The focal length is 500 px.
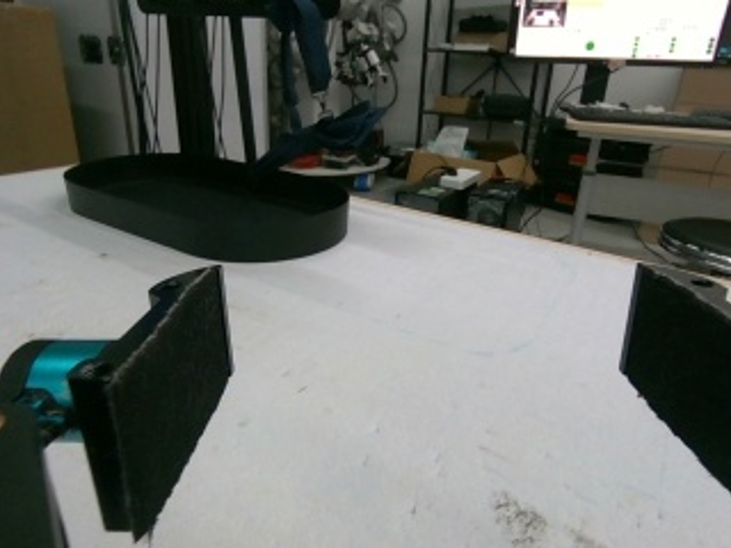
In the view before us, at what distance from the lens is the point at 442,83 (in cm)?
341.6

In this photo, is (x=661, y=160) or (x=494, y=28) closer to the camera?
(x=661, y=160)

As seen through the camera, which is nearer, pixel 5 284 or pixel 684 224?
pixel 5 284

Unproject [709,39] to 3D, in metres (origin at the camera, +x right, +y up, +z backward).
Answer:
(1.084, 0.739, -1.533)

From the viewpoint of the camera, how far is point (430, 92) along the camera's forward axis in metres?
3.472

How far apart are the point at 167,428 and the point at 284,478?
124 mm

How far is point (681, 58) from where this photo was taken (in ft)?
5.177

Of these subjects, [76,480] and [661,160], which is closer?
[76,480]

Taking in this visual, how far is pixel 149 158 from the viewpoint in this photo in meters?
0.556

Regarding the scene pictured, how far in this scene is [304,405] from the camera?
225 mm

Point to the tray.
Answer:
(211, 215)

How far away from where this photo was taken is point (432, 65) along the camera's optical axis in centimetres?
340.7

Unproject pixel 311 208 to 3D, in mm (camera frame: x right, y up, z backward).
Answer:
(-52, 64, -488)

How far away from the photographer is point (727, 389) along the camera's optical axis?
75mm

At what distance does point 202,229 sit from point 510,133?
3.157 m

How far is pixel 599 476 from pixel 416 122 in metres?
3.514

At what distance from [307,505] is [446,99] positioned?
3.354m

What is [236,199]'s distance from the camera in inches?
19.95
